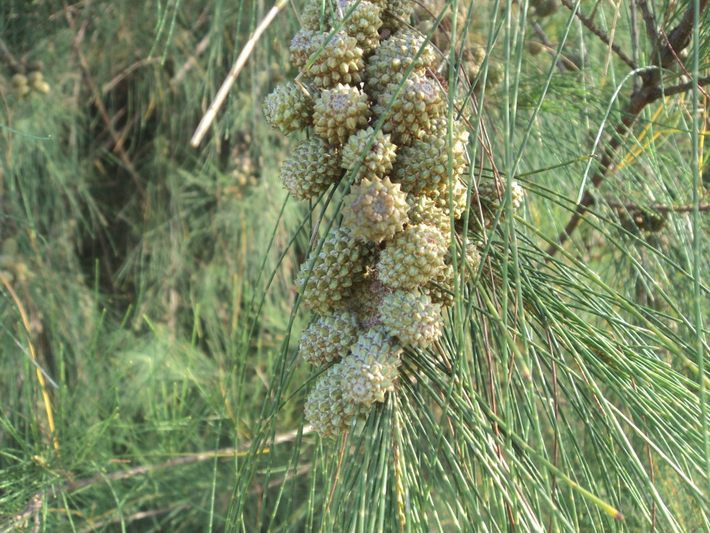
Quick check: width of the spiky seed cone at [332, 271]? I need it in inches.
0.5 inches
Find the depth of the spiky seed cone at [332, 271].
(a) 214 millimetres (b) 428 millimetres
(a)
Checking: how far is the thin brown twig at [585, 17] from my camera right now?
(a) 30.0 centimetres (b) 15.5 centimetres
(a)
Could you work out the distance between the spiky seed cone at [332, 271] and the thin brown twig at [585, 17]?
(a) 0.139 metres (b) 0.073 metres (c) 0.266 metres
(a)
